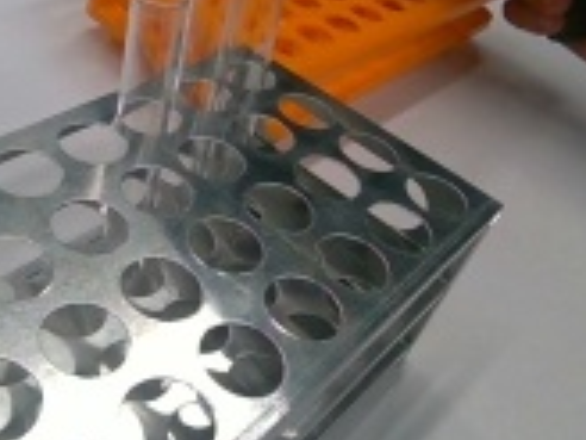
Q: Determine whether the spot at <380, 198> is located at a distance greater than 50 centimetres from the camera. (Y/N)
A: N.
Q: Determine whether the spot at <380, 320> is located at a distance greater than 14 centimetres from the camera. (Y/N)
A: Y.
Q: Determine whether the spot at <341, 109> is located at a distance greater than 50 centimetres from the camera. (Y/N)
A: N.
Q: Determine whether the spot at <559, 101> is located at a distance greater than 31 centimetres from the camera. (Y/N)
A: Y.
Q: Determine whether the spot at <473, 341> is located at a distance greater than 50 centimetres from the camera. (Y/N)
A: N.
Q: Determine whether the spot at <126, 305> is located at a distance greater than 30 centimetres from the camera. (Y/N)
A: N.
